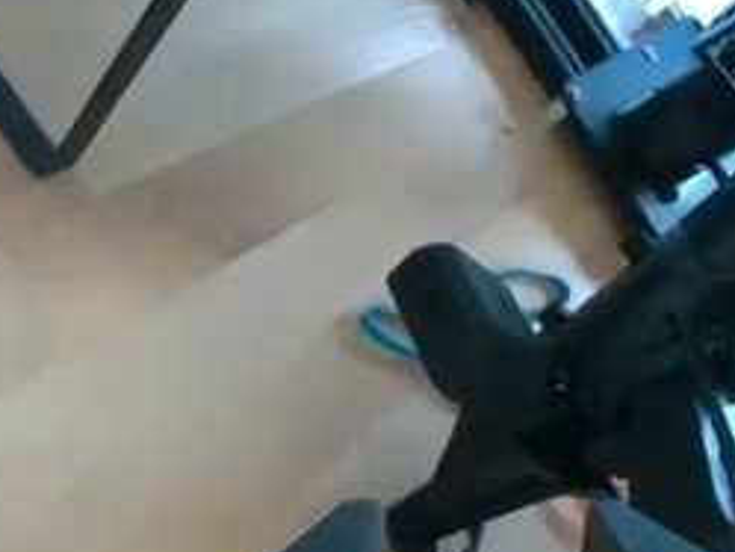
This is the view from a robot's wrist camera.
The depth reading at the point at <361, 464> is 40.0 centimeters.
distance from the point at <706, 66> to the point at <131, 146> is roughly 32.8 centimeters
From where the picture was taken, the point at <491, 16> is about 60.3 centimeters away.
